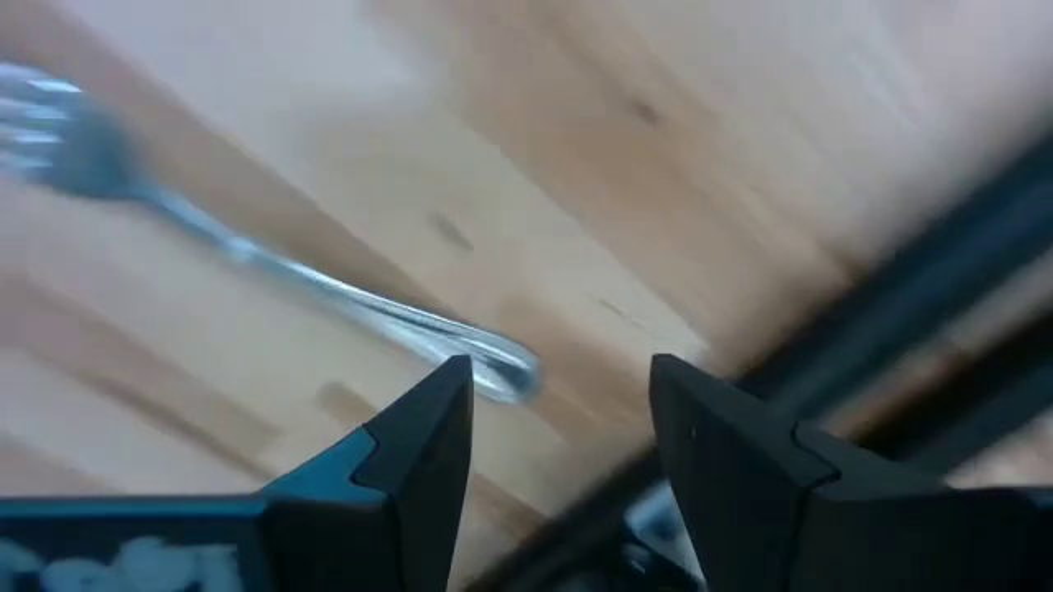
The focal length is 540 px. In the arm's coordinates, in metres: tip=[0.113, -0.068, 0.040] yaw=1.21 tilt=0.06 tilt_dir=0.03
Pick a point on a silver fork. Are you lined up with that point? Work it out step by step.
Silver fork: at (68, 150)
Where the gripper would land: (555, 282)
Error right in the picture ≈ -0.126 m
Error up in the picture ≈ 0.039 m
Picture right, in the arm's axes = (cos(yaw), sin(yaw)) = (cos(1.21), sin(1.21)) = (0.353, 0.936)
Picture up, in the arm's axes = (-sin(yaw), cos(yaw)) = (-0.936, 0.353)
Move = error right * picture right + error up * picture up = -0.126 * (0.353, 0.936) + 0.039 * (-0.936, 0.353) = (-0.081, -0.104) m
New position = tip + move = (0.113, -0.068) + (-0.081, -0.104) = (0.032, -0.172) m
Length of the move = sqrt((-0.081)^2 + (-0.104)^2) = 0.132 m
Lined up (within 0.02 m)? 0.132 >= 0.02, so no
